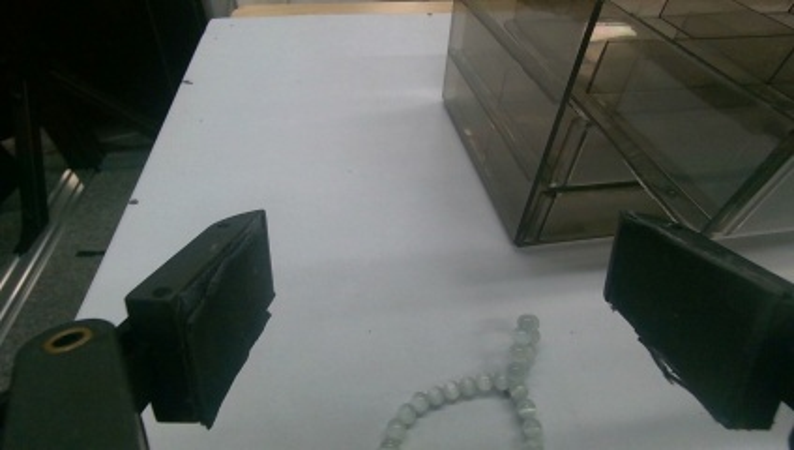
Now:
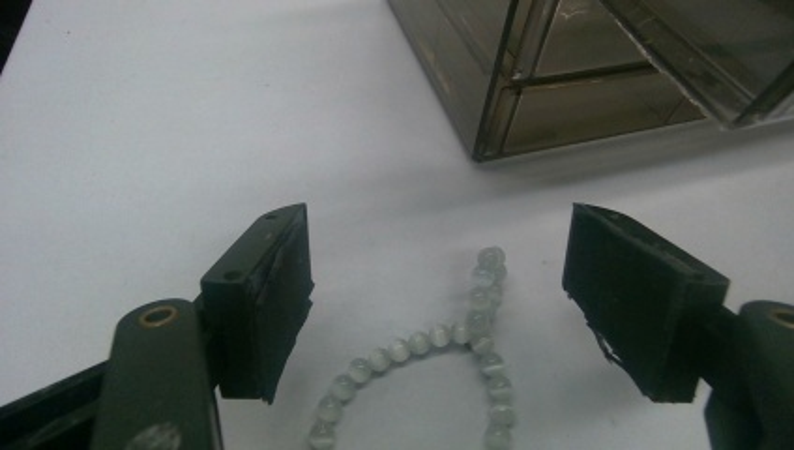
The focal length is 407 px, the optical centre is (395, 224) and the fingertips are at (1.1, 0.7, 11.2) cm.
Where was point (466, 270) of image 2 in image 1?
[504, 332]
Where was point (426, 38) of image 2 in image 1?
[479, 143]
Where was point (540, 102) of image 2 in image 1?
[571, 203]
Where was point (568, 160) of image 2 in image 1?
[595, 250]
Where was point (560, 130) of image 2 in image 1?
[588, 226]
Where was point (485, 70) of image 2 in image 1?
[529, 177]
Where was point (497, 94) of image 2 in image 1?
[537, 195]
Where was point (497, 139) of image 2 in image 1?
[535, 229]
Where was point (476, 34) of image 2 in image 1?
[522, 150]
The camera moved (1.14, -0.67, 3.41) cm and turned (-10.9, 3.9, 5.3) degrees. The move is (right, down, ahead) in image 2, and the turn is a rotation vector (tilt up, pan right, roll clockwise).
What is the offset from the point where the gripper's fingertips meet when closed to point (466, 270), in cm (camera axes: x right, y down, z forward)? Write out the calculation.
Same point in image 1: (504, 332)
Lens distortion: small
Corrected for the turn = (504, 332) rotated by (10.9, -3.9, -5.3) degrees = (478, 243)
Disparity in y = 243 - 270 = -27 px
Pixels from centre = 243 - 224 = 19 px
Depth = (focal length × move down - pixels from centre × move ahead) / disparity = (407 × (-0.67) - 19 × 3.41) / (-27) = (-272.69 - 64.79) / (-27) = -337.48 / (-27) = 12.5 cm
Right of the camera = (x - centre x) × depth / focal length = (466 - 395) × 12.5 / 407 = 2.2 cm
Down from the camera = (y - centre y) × depth / focal length = (270 - 224) × 12.5 / 407 = 1.4 cm
From the fingertips = (right, down, depth) - fingertips = (2.2, 1.4, 12.5) - (1.1, 0.7, 11.2) = (1.1, 0.7, 1.3) cm
Between the fingers? maybe
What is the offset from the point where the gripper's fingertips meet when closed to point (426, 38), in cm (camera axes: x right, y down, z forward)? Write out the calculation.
Same point in image 1: (479, 143)
Lens distortion: small
Corrected for the turn = (479, 143) rotated by (10.9, -3.9, -5.3) degrees = (443, 53)
Disparity in x = 443 - 426 = 17 px
Pixels from centre = 443 - 395 = 48 px
Depth = (focal length × move right - pixels from centre × move ahead) / disparity = (407 × 1.14 - 48 × 3.41) / 17 = (463.98 - 163.68) / 17 = 300.3 / 17 = 17.7 cm
Right of the camera = (x - centre x) × depth / focal length = (426 - 395) × 17.7 / 407 = 1.3 cm
Down from the camera = (y - centre y) × depth / focal length = (38 - 224) × 17.7 / 407 = -8.1 cm
From the fingertips = (right, down, depth) - fingertips = (1.3, -8.1, 17.7) - (1.1, 0.7, 11.2) = (0.2, -8.8, 6.5) cm
Between the fingers? no
